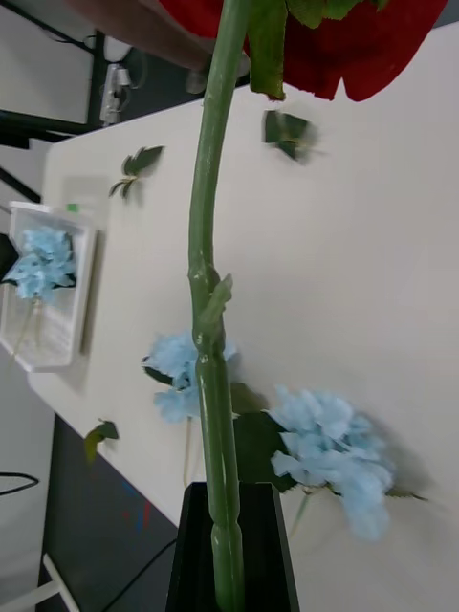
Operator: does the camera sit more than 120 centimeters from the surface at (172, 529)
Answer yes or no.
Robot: yes
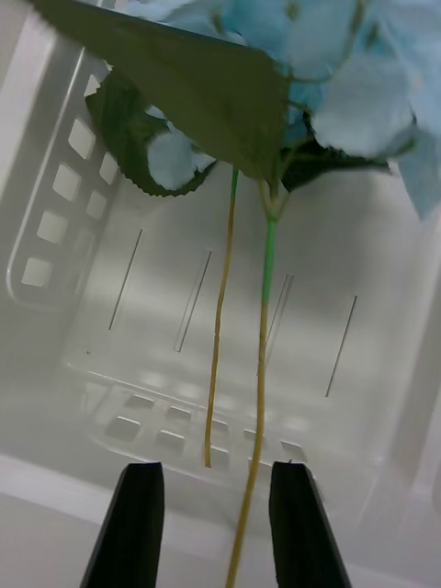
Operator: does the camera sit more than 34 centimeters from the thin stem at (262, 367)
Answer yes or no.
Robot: no
